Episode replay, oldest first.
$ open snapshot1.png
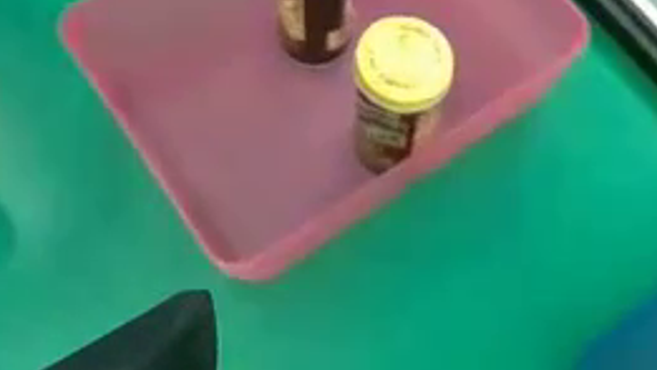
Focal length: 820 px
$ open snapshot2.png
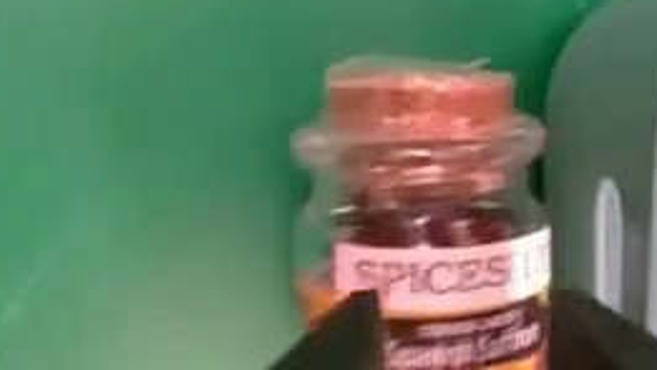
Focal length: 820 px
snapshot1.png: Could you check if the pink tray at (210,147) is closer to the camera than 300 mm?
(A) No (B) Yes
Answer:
(A) No
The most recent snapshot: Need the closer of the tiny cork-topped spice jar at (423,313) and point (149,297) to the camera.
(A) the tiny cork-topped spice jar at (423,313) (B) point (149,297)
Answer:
(A) the tiny cork-topped spice jar at (423,313)
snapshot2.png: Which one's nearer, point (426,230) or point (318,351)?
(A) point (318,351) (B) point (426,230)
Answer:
(A) point (318,351)
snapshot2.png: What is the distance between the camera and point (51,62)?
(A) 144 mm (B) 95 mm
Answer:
(A) 144 mm
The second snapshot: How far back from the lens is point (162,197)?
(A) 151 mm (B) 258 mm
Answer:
(A) 151 mm
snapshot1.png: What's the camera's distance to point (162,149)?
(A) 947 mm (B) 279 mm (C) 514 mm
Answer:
(C) 514 mm
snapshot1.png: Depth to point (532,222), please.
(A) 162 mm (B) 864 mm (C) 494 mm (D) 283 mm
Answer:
(C) 494 mm
